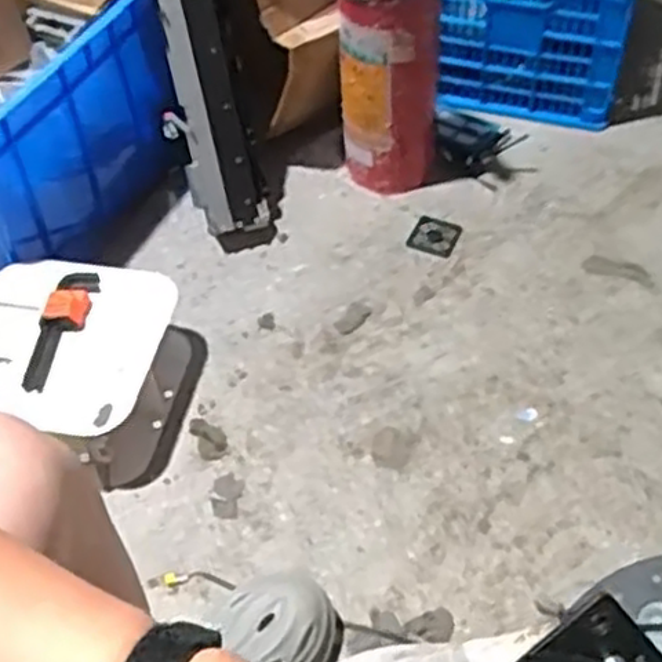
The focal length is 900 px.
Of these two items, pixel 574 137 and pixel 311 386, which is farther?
pixel 574 137

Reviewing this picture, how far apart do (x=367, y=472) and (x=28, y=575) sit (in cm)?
70.9

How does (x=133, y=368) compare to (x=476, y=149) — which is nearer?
(x=133, y=368)

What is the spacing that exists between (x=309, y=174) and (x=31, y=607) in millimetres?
1119

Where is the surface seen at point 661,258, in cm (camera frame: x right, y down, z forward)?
(46.0, -10.1, 123.6)

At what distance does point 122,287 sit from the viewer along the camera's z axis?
1106mm

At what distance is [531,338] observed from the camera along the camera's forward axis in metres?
1.168

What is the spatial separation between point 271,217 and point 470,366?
366 millimetres

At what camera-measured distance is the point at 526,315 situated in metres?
1.194

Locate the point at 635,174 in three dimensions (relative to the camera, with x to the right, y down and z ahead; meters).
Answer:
(0.477, -0.246, 1.386)

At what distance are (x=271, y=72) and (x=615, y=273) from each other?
0.562 m

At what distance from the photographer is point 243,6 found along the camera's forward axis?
119.6cm

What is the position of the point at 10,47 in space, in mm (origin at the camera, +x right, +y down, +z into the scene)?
(-441, -390, 1224)

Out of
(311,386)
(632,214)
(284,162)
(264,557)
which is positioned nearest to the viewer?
(264,557)

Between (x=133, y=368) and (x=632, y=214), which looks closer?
(x=133, y=368)

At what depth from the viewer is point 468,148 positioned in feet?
4.588

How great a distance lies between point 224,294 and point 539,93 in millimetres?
611

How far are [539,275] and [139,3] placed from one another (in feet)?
2.174

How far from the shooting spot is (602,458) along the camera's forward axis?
103.0cm

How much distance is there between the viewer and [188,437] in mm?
1097

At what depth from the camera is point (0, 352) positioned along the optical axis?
3.478 ft

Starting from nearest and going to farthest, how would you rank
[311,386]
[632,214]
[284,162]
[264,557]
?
[264,557]
[311,386]
[632,214]
[284,162]

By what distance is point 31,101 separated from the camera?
1.066m
